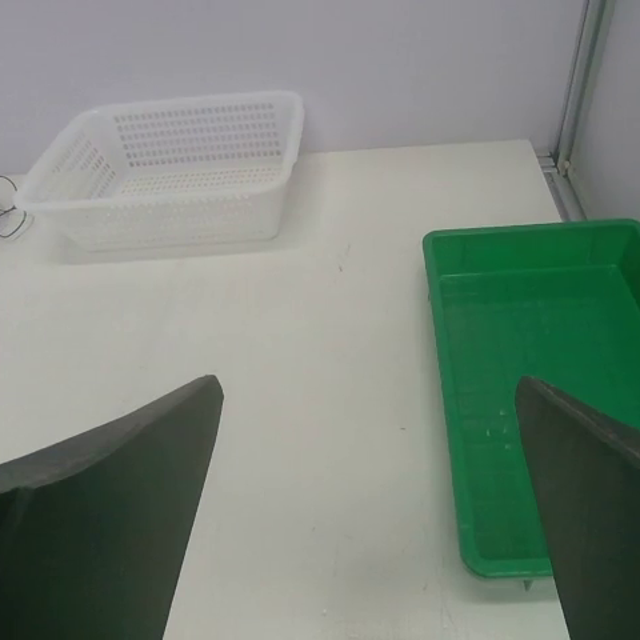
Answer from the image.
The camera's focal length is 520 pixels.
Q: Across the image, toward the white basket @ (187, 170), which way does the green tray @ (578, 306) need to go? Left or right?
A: Left
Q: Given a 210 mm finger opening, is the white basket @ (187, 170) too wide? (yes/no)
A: Yes
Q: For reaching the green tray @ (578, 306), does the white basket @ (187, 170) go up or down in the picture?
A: Down
